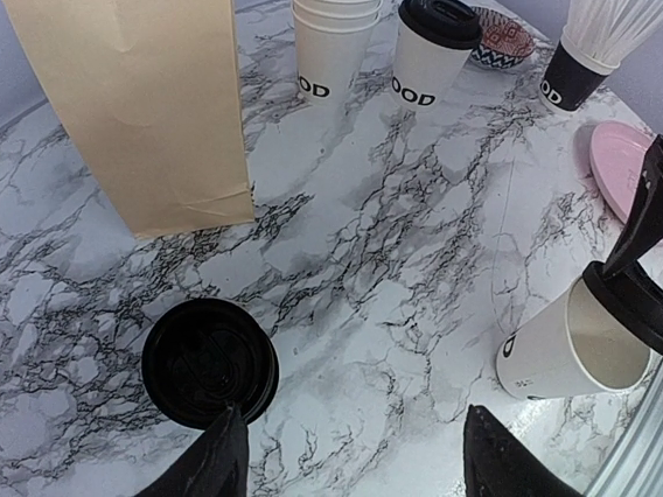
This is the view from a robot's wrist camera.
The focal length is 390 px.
**sideways move needed to align with the takeout coffee?
(A) 7.5 centimeters to the left
(B) 7.5 centimeters to the right**
(B)

**What three-part shift, in the hand's frame, reaches the brown paper bag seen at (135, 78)?
(A) 11.4 centimeters to the left, then 8.3 centimeters down, then 12.8 centimeters forward
(B) 11.4 centimeters to the left, then 8.3 centimeters up, then 12.8 centimeters forward
(C) 11.4 centimeters to the right, then 8.3 centimeters up, then 12.8 centimeters forward
(D) 11.4 centimeters to the right, then 8.3 centimeters down, then 12.8 centimeters forward**
(B)

**What lateral offset do the fingertips have to make up to be aligned with the open white cup?
(A) 13.2 centimeters to the left
(B) 13.2 centimeters to the right**
(B)

**how far ahead of the gripper tips is the open white cup along its axis
(A) 10.5 centimeters
(B) 22.9 centimeters**
(A)

**In the hand cam, gripper up or down to aim squarely at the takeout coffee?
(A) down
(B) up**
(B)

